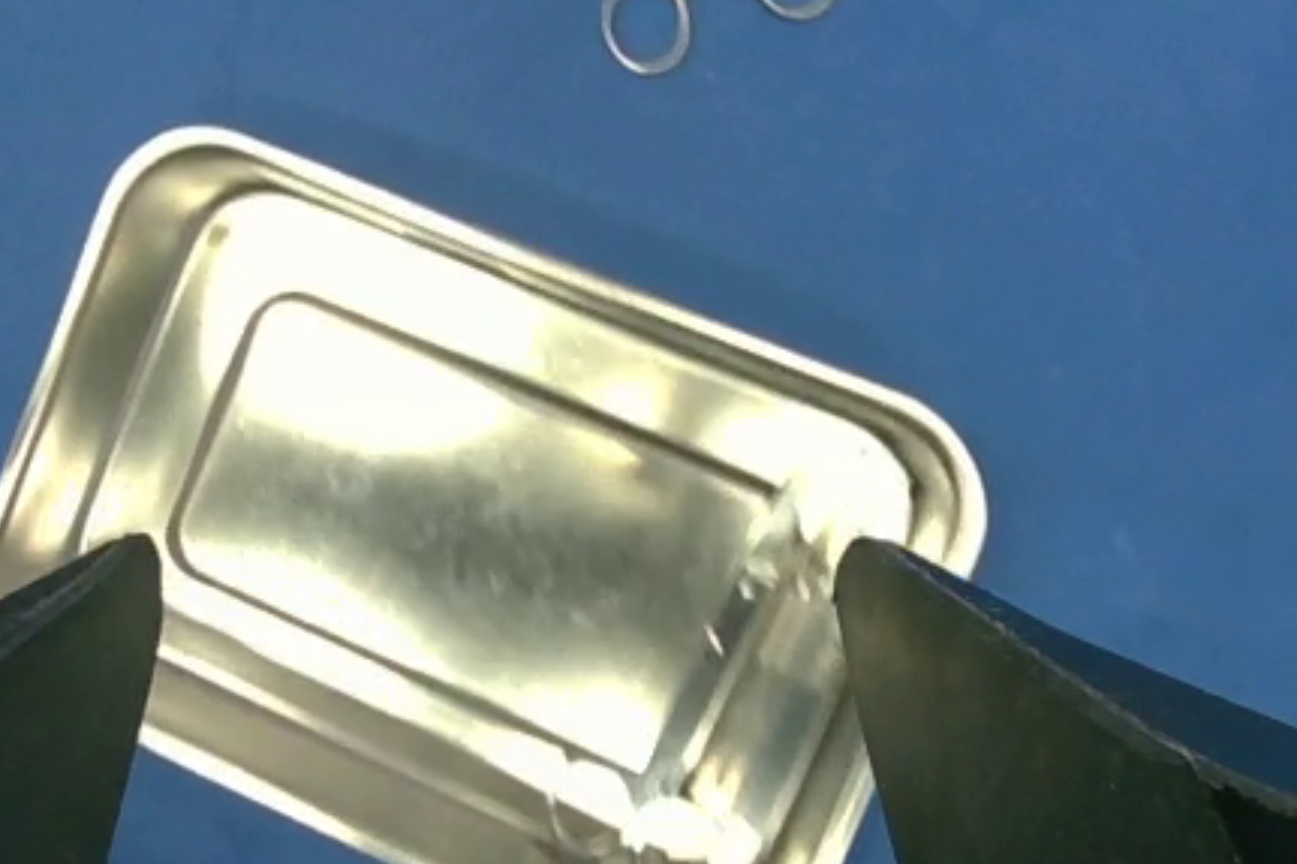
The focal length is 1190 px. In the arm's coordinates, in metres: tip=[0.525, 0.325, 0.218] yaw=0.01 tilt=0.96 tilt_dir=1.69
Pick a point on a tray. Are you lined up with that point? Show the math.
Tray: at (501, 525)
Where the gripper would land if lowered straight down: (613, 534)
Offset right in the picture ≈ -0.033 m
Offset up in the picture ≈ 0.002 m
Picture right, in the arm's axes = (cos(yaw), sin(yaw)) = (cos(0.01), sin(0.01)) = (1.000, 0.010)
Picture up, in the arm's axes = (-sin(yaw), cos(yaw)) = (-0.010, 1.000)
Move = offset right × picture right + offset up × picture up = -0.033 × (1.000, 0.010) + 0.002 × (-0.010, 1.000) = (-0.033, 0.002) m
New position = tip + move = (0.525, 0.325) + (-0.033, 0.002) = (0.492, 0.327) m
Length of the move = √((-0.033)² + 0.002²) = 0.033 m
Lined up (within 0.02 m)? 0.033 ≥ 0.02, so no
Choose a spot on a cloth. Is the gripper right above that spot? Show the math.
Cloth: at (1096, 182)
Where the gripper would land if lowered straight down: (613, 534)
Offset right in the picture ≈ 0.131 m
Offset up in the picture ≈ 0.094 m
Picture right, in the arm's axes = (cos(yaw), sin(yaw)) = (cos(0.01), sin(0.01)) = (1.000, 0.010)
Picture up, in the arm's axes = (-sin(yaw), cos(yaw)) = (-0.010, 1.000)
Move = offset right × picture right + offset up × picture up = 0.131 × (1.000, 0.010) + 0.094 × (-0.010, 1.000) = (0.130, 0.095) m
New position = tip + move = (0.525, 0.325) + (0.130, 0.095) = (0.655, 0.420) m
Length of the move = √(0.130² + 0.095²) = 0.161 m
Lined up (within 0.02 m)? 0.161 ≥ 0.02, so no
